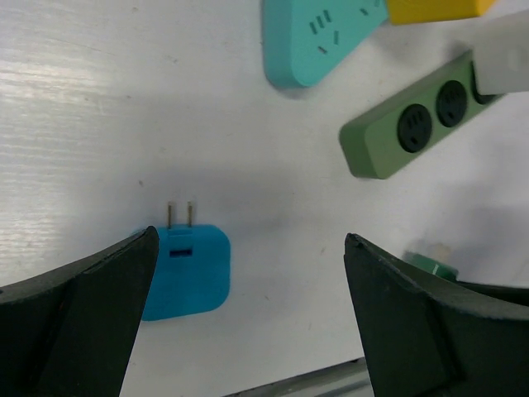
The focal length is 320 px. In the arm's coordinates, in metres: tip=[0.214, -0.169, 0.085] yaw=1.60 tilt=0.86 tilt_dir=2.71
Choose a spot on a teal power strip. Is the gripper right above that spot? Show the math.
Teal power strip: at (309, 35)
Where the gripper would land: (203, 212)
Offset right in the image ≈ 0.055 m
Offset up in the image ≈ 0.109 m
Image right, in the arm's axes = (cos(yaw), sin(yaw)) = (cos(1.60), sin(1.60)) = (-0.029, 1.000)
Image up, in the arm's axes = (-sin(yaw), cos(yaw)) = (-1.000, -0.029)
Move = offset right · image right + offset up · image up = 0.055 · (-0.029, 1.000) + 0.109 · (-1.000, -0.029) = (-0.111, 0.052) m
Goal = tip + move = (0.214, -0.169) + (-0.111, 0.052) = (0.103, -0.117) m
Distance to move = √((-0.111)² + 0.052²) = 0.123 m
Lined up (within 0.02 m)? 0.123 ≥ 0.02, so no
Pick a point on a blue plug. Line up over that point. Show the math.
Blue plug: at (190, 284)
Where the gripper would land: (203, 212)
Offset right in the image ≈ -0.014 m
Offset up in the image ≈ -0.044 m
Image right, in the arm's axes = (cos(yaw), sin(yaw)) = (cos(1.60), sin(1.60)) = (-0.029, 1.000)
Image up, in the arm's axes = (-sin(yaw), cos(yaw)) = (-1.000, -0.029)
Move = offset right · image right + offset up · image up = -0.014 · (-0.029, 1.000) + (-0.044) · (-1.000, -0.029) = (0.044, -0.013) m
Goal = tip + move = (0.214, -0.169) + (0.044, -0.013) = (0.258, -0.182) m
Distance to move = √(0.044² + (-0.013)²) = 0.046 m
Already lined up (within 0.02 m)? 0.046 ≥ 0.02, so no
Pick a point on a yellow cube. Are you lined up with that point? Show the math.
Yellow cube: at (405, 11)
Where the gripper would land: (203, 212)
Offset right in the image ≈ 0.123 m
Offset up in the image ≈ 0.131 m
Image right, in the arm's axes = (cos(yaw), sin(yaw)) = (cos(1.60), sin(1.60)) = (-0.029, 1.000)
Image up, in the arm's axes = (-sin(yaw), cos(yaw)) = (-1.000, -0.029)
Move = offset right · image right + offset up · image up = 0.123 · (-0.029, 1.000) + 0.131 · (-1.000, -0.029) = (-0.135, 0.119) m
Goal = tip + move = (0.214, -0.169) + (-0.135, 0.119) = (0.079, -0.050) m
Distance to move = √((-0.135)² + 0.119²) = 0.180 m
Lined up (within 0.02 m)? 0.180 ≥ 0.02, so no
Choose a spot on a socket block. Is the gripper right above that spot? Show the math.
Socket block: at (390, 136)
Where the gripper would land: (203, 212)
Offset right in the image ≈ 0.133 m
Offset up in the image ≈ 0.053 m
Image right, in the arm's axes = (cos(yaw), sin(yaw)) = (cos(1.60), sin(1.60)) = (-0.029, 1.000)
Image up, in the arm's axes = (-sin(yaw), cos(yaw)) = (-1.000, -0.029)
Move = offset right · image right + offset up · image up = 0.133 · (-0.029, 1.000) + 0.053 · (-1.000, -0.029) = (-0.057, 0.131) m
Goal = tip + move = (0.214, -0.169) + (-0.057, 0.131) = (0.157, -0.038) m
Distance to move = √((-0.057)² + 0.131²) = 0.143 m
Lined up (within 0.02 m)? 0.143 ≥ 0.02, so no
